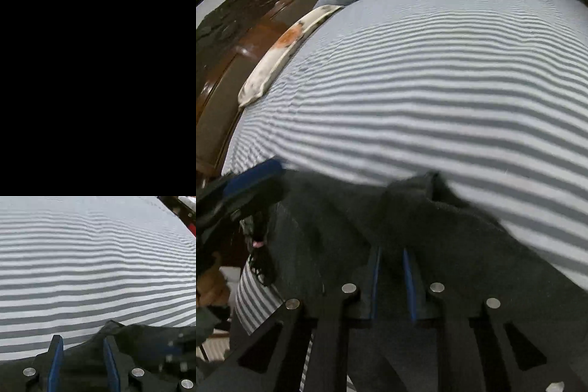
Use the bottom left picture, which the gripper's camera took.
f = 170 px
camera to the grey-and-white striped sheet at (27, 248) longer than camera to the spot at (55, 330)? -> yes
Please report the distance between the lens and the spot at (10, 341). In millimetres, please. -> about 168 mm
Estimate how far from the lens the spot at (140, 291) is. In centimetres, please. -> about 30.3 cm
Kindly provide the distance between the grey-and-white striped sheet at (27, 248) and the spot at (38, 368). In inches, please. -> about 9.2 in
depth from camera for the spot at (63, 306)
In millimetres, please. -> about 224 mm
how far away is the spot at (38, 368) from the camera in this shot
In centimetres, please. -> about 8.0 cm
